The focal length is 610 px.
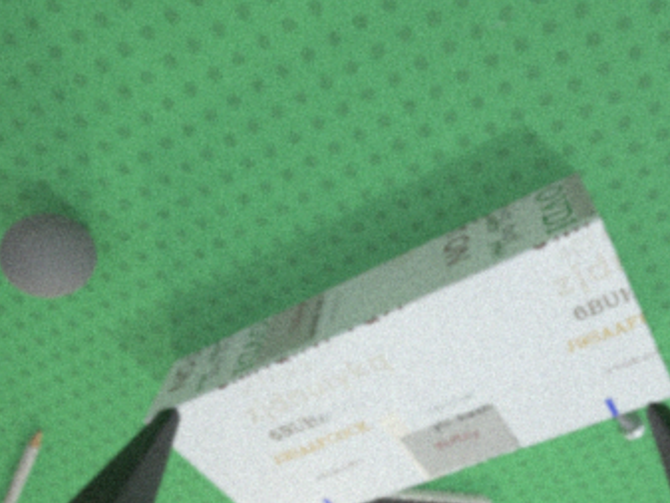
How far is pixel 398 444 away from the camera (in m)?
0.307

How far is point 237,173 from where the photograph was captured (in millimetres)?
294

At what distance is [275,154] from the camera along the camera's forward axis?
0.286 m

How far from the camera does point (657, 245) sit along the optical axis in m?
0.279

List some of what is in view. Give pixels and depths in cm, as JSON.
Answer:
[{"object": "box", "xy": [422, 364], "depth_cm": 27.8}, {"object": "pen", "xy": [16, 486], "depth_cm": 42.7}, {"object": "bolt", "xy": [631, 424], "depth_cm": 32.6}, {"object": "ball", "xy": [46, 255], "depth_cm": 28.9}]

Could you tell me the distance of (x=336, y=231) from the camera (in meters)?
0.302

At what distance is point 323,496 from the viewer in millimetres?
336

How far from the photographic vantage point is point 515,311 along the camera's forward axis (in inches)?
10.06

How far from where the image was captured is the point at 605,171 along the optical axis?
0.265 meters
